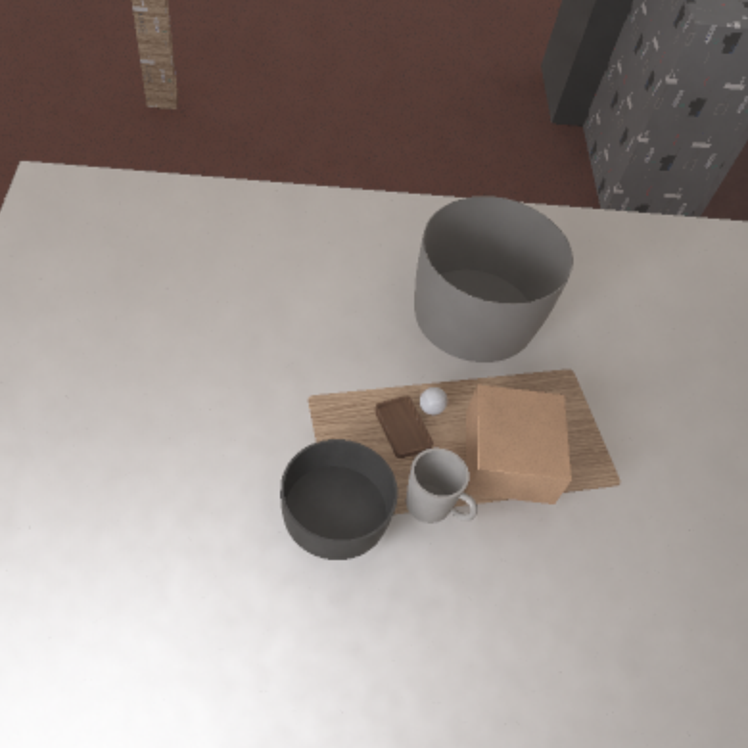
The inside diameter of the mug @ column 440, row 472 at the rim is 2.8 inches.
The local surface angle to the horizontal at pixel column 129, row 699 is 0°.
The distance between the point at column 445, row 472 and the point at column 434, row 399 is 5.1 inches.
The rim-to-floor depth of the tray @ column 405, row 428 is 0.4 inches.
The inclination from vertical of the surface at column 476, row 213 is 1°.
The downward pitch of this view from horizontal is 52°.
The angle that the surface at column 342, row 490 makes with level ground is 0°.
